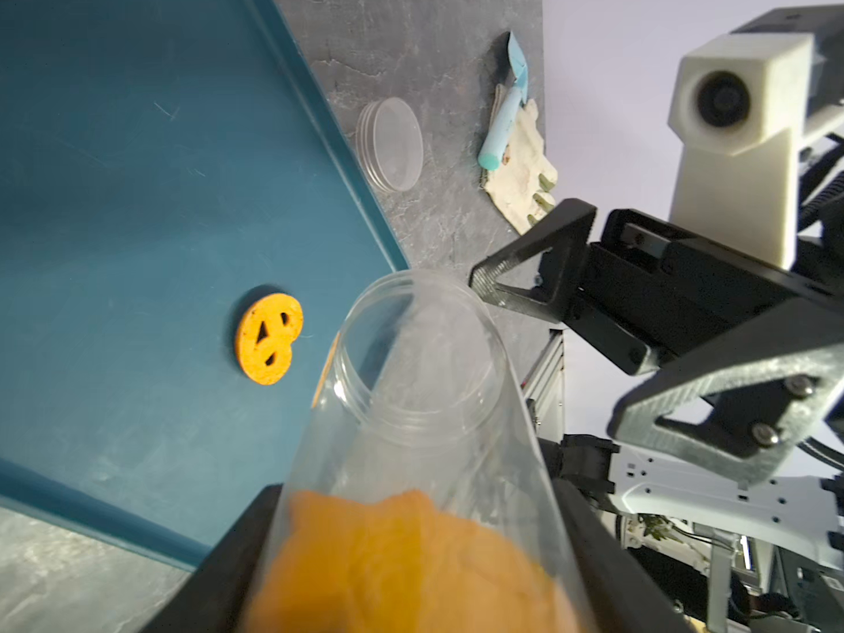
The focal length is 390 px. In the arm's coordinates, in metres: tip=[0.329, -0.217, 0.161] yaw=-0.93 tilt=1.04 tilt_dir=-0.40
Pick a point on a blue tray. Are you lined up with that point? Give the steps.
Blue tray: pixel (103, 168)
Spot straight below the gripper: (153, 405)
Offset right in the image ≈ -0.019 m
Offset up in the image ≈ 0.094 m
Image right, in the arm's axes = (cos(yaw), sin(yaw)) = (cos(-0.93), sin(-0.93)) = (0.598, -0.802)
Image up, in the arm's axes = (-sin(yaw), cos(yaw)) = (0.802, 0.598)
Move = offset right * image right + offset up * image up = -0.019 * (0.598, -0.802) + 0.094 * (0.802, 0.598) = (0.064, 0.071) m
Goal = tip + move = (0.329, -0.217) + (0.064, 0.071) = (0.393, -0.146) m
Distance to move = sqrt(0.064^2 + 0.071^2) = 0.096 m
Lined up (within 0.02 m)? 0.096 >= 0.02, so no
